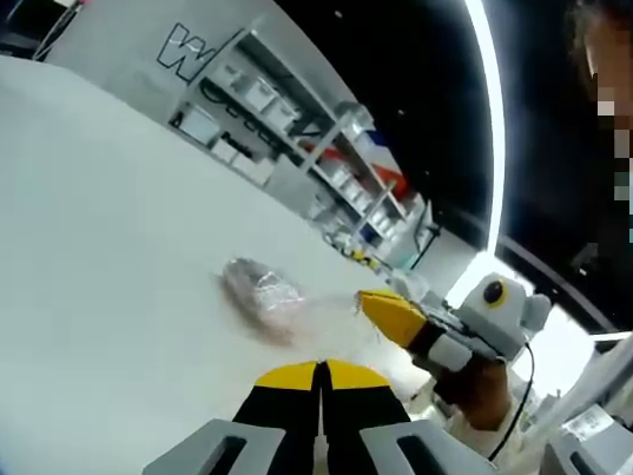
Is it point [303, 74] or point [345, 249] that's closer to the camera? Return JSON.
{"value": "point [345, 249]"}
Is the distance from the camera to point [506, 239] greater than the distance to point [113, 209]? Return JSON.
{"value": true}
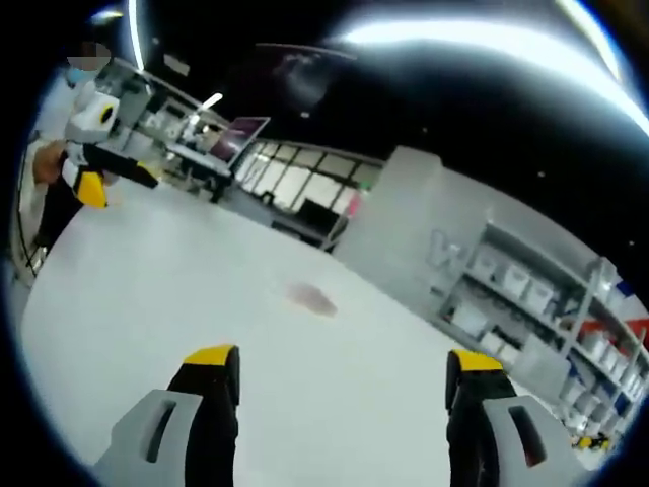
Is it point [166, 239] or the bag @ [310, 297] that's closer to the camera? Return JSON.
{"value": "point [166, 239]"}
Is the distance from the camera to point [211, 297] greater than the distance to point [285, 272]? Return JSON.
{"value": false}
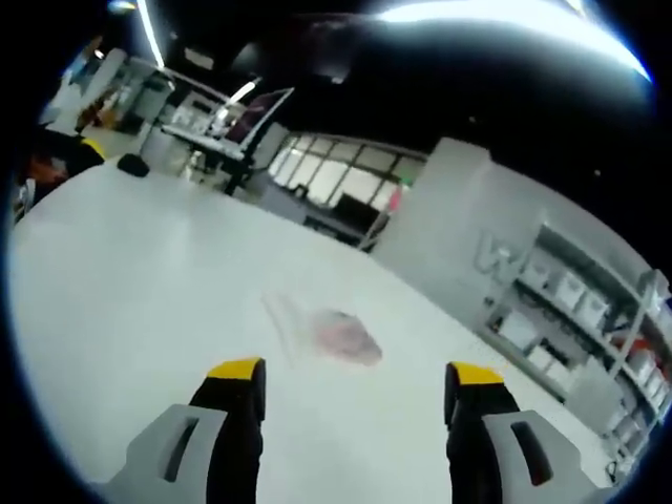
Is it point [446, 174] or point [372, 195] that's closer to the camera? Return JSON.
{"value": "point [446, 174]"}
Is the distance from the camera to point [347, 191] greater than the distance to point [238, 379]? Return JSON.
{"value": true}
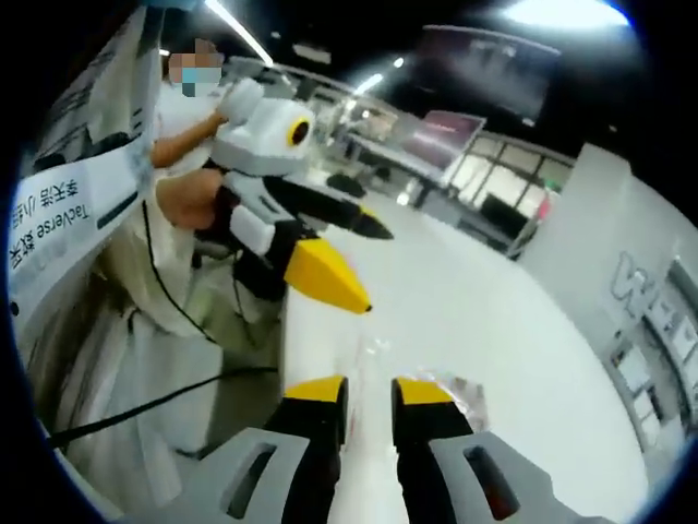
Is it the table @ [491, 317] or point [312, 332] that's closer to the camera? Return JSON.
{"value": "point [312, 332]"}
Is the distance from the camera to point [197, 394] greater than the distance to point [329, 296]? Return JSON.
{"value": true}
